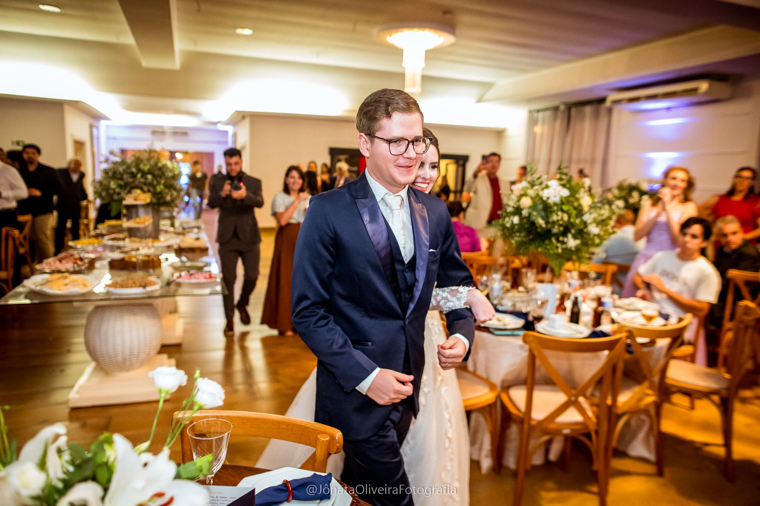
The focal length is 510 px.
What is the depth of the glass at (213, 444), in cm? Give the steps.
Edges: (221, 419), (208, 484)
True size: about 14.5 cm
Size in pixels = sqrt((221 - 208)^2 + (484 - 419)^2) = 66 px
Distance from the camera = focal length * true size / size in pixels = 510 * 14.5 / 66 = 112.0 cm
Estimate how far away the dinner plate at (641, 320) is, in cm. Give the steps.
Edges: (617, 317), (666, 321)
True size: about 28.8 cm
Size in pixels = sqrt((666 - 617)^2 + (321 - 317)^2) = 49 px
Distance from the camera = focal length * true size / size in pixels = 510 * 28.8 / 49 = 299.8 cm
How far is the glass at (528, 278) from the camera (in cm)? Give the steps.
Edges: (529, 267), (529, 290)
True size: about 16.9 cm
Size in pixels = 290 - 267 = 23 px
Distance from the camera = focal length * true size / size in pixels = 510 * 16.9 / 23 = 374.7 cm
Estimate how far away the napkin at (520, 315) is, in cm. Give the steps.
Edges: (508, 311), (532, 330)
True size: about 17.8 cm
Size in pixels = sqrt((532 - 508)^2 + (330 - 311)^2) = 31 px
Distance from the camera = focal length * true size / size in pixels = 510 * 17.8 / 31 = 292.8 cm
